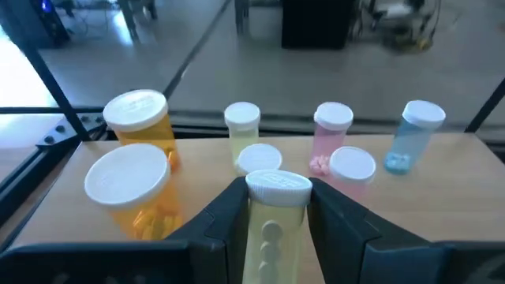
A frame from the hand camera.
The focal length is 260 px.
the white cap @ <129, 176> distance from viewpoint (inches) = 6
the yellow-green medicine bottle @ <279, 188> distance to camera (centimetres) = 10
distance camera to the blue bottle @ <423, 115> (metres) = 0.19
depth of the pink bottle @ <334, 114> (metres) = 0.19
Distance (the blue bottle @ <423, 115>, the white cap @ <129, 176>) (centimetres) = 21
